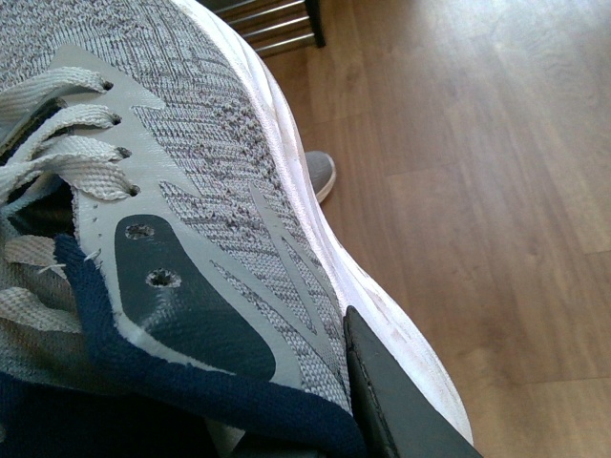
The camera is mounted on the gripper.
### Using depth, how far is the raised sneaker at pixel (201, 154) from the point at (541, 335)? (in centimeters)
51.1 cm

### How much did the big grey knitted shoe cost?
I can't tell the shoe's price from a photo.

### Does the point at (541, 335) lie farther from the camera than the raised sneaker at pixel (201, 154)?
Yes

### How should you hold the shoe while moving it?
Grip it firmly but gently, without crushing it.

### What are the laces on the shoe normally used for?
Tightening and fastening the shoe.

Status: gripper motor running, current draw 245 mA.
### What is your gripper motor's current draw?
245 mA.

